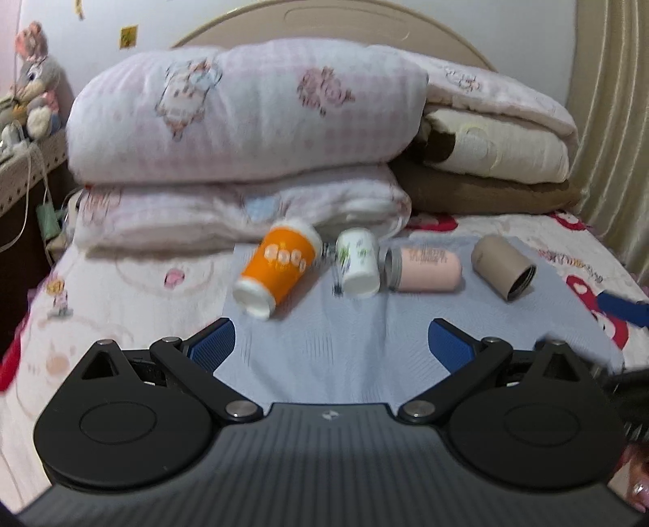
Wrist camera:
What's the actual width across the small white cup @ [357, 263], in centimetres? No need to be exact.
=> The small white cup @ [357, 263]: about 6 cm.
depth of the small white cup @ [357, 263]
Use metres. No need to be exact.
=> Its depth is about 0.42 m.
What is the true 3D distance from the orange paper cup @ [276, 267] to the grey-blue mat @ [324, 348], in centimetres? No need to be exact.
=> 12 cm
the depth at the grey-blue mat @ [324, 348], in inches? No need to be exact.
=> Depth: 14 in.
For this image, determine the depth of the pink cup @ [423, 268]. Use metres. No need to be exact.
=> It's about 0.42 m away.
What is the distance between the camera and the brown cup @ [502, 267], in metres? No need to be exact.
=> I'd estimate 0.42 m.
